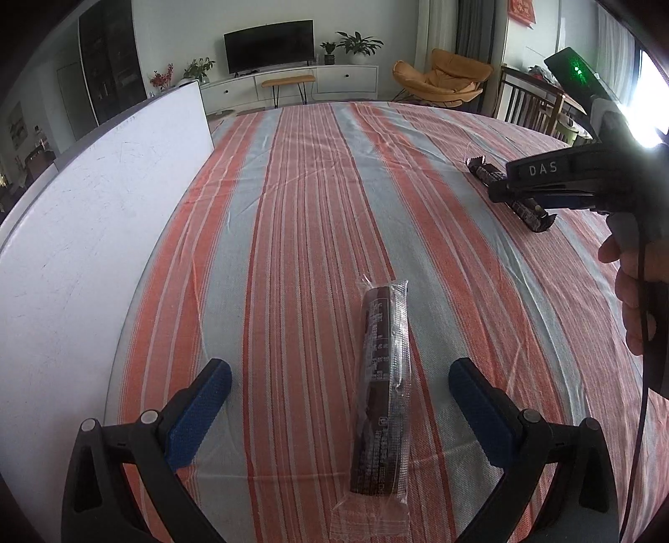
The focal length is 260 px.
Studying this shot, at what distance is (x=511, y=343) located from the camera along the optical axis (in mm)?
116

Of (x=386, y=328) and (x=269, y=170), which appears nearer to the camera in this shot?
(x=386, y=328)

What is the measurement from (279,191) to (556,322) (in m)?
0.228

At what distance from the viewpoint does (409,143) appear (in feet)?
0.851

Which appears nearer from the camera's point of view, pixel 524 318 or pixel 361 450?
pixel 361 450

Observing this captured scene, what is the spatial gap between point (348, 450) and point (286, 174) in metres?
0.215

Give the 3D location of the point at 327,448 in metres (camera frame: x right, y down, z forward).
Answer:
(-0.004, 0.067, 0.092)

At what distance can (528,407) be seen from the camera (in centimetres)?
9.4

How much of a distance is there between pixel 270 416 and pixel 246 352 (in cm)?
3.4

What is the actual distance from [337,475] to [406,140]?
320 millimetres

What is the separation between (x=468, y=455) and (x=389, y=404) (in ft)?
0.161

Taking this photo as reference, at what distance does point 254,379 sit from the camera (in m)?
0.110

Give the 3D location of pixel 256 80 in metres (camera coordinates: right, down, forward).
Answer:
(-0.769, -1.964, 1.791)

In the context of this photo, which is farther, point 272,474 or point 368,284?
point 368,284

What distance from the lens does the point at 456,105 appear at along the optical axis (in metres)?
1.385

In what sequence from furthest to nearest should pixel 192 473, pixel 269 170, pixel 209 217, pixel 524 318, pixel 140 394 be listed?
pixel 269 170 > pixel 209 217 > pixel 524 318 > pixel 140 394 > pixel 192 473

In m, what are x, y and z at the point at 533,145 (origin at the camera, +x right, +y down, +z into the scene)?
(0.376, -0.270, 0.330)

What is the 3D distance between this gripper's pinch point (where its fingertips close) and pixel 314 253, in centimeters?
6.2

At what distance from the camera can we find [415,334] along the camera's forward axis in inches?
4.83

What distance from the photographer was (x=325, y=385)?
4.29 inches

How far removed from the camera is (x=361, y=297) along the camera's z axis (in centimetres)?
13.7

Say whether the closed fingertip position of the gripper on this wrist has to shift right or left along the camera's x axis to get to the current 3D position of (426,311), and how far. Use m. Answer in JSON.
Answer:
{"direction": "right", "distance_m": 0.047}

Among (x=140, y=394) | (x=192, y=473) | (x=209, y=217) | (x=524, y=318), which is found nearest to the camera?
(x=192, y=473)

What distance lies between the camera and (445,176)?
21.5cm

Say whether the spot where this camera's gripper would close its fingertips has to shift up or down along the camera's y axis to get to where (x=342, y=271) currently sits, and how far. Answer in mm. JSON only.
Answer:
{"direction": "up", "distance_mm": 43}

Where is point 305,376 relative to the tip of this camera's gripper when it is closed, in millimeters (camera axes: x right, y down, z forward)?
(-14, 6, -19)

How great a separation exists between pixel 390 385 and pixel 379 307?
36 mm
